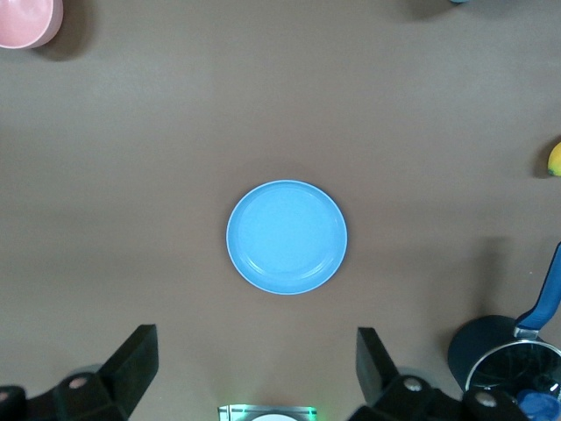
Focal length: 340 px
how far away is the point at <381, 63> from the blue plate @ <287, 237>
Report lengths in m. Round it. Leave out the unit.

0.31

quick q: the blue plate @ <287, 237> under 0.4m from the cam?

nope

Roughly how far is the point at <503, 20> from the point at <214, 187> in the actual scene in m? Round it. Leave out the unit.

0.50

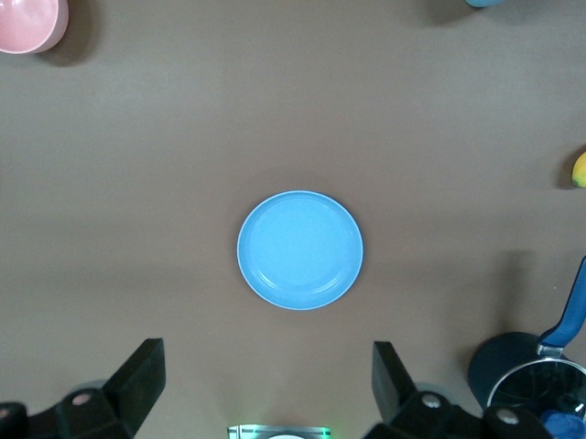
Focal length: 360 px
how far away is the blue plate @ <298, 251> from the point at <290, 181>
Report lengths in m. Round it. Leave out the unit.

0.11

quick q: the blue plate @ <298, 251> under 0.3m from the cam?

nope

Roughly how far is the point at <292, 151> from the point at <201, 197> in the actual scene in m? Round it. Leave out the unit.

0.16

